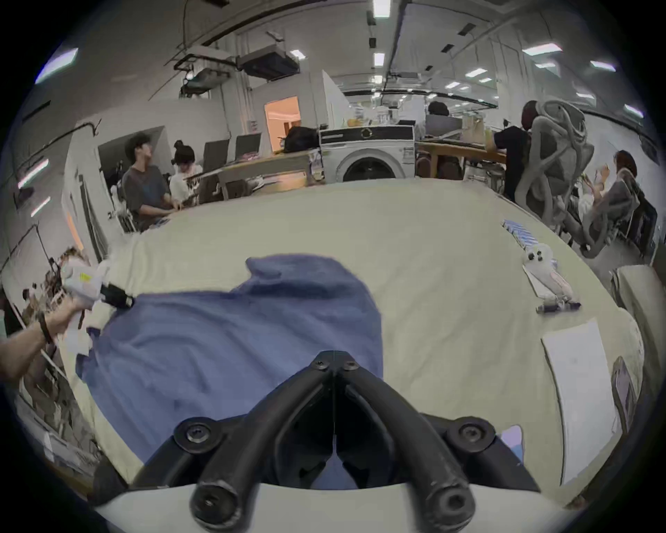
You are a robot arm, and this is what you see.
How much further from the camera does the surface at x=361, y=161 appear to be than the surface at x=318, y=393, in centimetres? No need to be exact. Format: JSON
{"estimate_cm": 105}
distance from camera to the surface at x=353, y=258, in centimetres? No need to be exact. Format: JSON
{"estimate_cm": 35}
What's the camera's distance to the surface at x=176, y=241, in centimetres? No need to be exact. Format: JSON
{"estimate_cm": 57}
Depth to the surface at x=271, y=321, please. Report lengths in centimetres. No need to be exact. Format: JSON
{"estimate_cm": 24}
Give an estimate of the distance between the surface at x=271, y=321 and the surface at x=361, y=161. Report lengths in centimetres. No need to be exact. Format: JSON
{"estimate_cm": 118}
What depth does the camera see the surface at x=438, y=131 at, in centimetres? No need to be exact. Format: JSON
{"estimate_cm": 106}
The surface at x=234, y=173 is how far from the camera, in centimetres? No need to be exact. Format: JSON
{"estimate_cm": 117}
